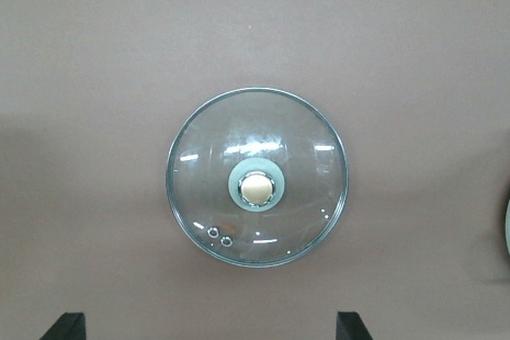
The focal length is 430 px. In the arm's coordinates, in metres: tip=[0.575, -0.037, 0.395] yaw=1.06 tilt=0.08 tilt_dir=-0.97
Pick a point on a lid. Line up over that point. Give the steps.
Lid: pixel (256, 178)
Spot straight below the gripper: (241, 161)
Offset right in the picture: about 0.018 m
Offset up in the picture: about -0.021 m
Picture right, in the arm's axes = (cos(yaw), sin(yaw)) = (cos(1.06), sin(1.06)) = (0.489, 0.872)
Picture up, in the arm's axes = (-sin(yaw), cos(yaw)) = (-0.872, 0.489)
Move = offset right * picture right + offset up * picture up = 0.018 * (0.489, 0.872) + (-0.021) * (-0.872, 0.489) = (0.027, 0.005) m
New position = tip + move = (0.575, -0.037) + (0.027, 0.005) = (0.602, -0.032) m
Distance to move = sqrt(0.027^2 + 0.005^2) = 0.027 m
Lined up already (within 0.02 m)? 0.027 >= 0.02, so no
